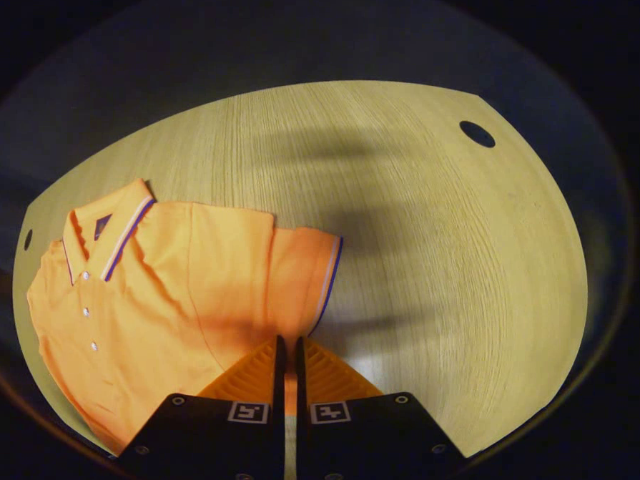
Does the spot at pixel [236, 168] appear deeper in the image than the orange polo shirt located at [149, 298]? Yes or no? Yes
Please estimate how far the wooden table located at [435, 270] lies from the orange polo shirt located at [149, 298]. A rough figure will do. 226 mm
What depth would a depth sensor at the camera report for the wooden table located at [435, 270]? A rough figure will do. 161 mm
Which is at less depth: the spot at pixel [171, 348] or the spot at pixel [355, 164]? The spot at pixel [171, 348]
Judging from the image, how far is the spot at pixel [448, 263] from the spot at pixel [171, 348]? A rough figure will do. 226 mm
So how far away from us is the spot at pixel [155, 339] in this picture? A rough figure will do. 127 mm
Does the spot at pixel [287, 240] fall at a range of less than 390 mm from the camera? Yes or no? Yes
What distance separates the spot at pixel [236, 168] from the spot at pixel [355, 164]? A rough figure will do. 110 mm
